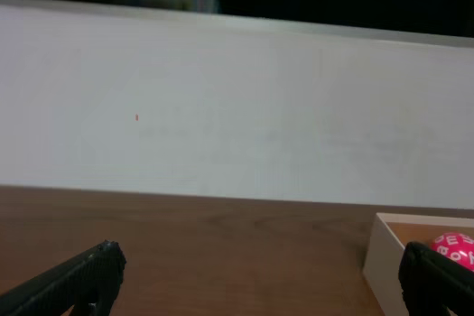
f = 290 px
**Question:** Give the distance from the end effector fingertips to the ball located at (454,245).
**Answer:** About 37.4 cm

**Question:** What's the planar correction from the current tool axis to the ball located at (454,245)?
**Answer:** Right by 24.7 cm and down by 19.0 cm

